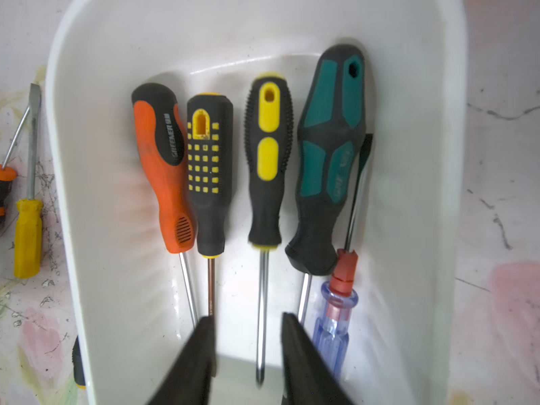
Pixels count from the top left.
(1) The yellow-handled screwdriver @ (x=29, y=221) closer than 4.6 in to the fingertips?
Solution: no
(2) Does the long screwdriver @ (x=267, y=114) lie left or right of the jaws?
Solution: right
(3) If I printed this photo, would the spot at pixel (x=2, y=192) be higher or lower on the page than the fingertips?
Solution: higher
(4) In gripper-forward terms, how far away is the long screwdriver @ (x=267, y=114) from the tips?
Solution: 2.3 in
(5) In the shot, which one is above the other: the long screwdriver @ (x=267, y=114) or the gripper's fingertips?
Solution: the long screwdriver @ (x=267, y=114)
